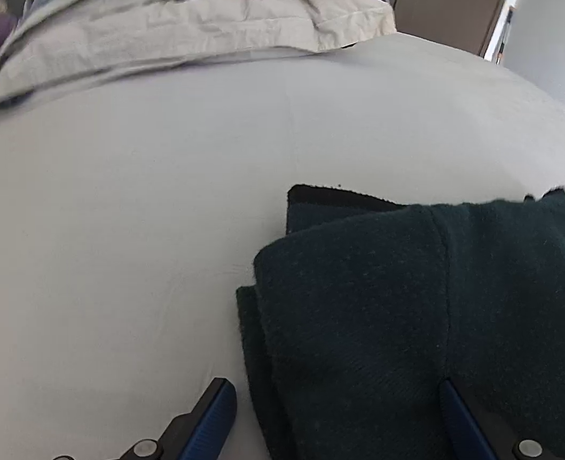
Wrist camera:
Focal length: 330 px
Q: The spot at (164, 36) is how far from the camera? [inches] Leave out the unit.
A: 17
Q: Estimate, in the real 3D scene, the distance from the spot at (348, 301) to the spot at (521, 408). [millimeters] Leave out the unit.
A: 82
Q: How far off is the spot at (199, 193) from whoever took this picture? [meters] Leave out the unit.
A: 0.19
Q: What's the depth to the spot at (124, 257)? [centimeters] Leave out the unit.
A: 15
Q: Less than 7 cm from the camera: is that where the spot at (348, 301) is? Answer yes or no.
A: No
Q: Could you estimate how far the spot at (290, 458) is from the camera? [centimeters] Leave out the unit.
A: 9
